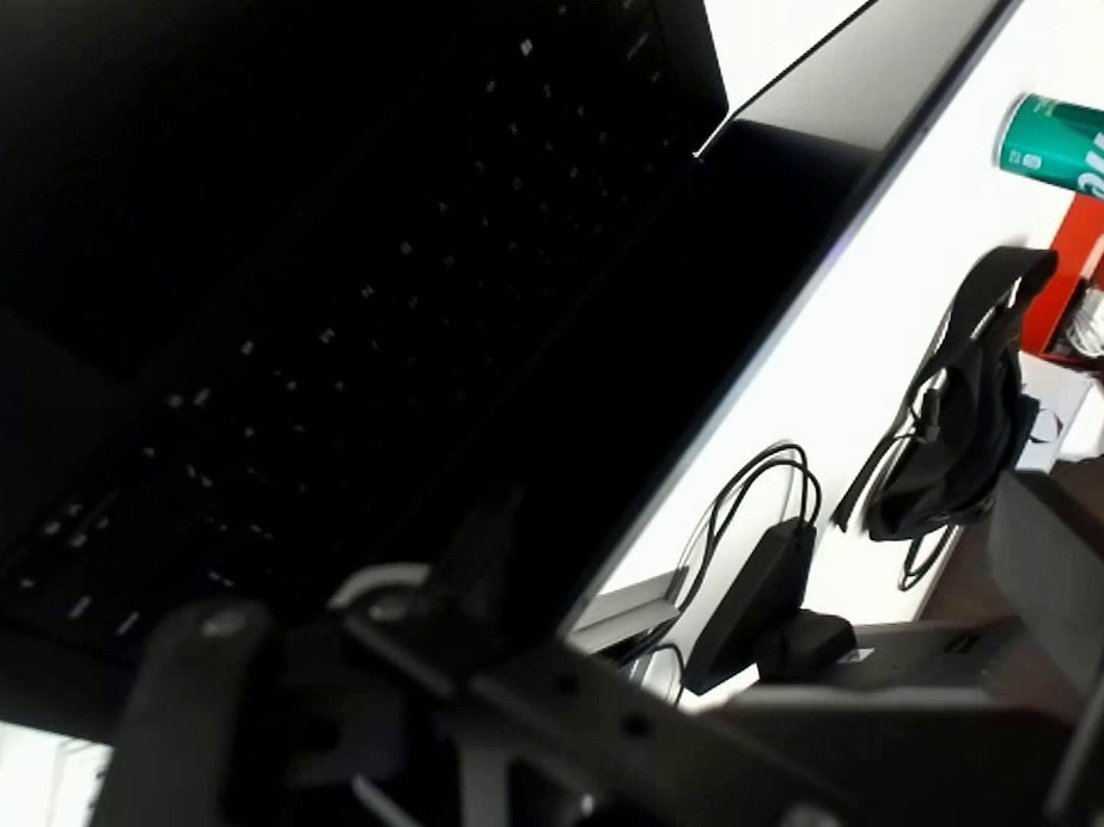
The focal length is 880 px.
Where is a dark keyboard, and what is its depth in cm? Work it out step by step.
Location: (269, 470)
Edges: (98, 652), (662, 52)
Apparent size = sqrt((662 - 98)**2 + (652 - 52)**2) = 823 px
Physical size ~ 28.6 cm
Distance from the camera = focal length * physical size / apparent size = 880 * 28.6 / 823 = 30.6 cm
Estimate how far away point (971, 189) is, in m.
0.790
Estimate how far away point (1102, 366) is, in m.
1.351
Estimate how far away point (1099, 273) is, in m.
1.232
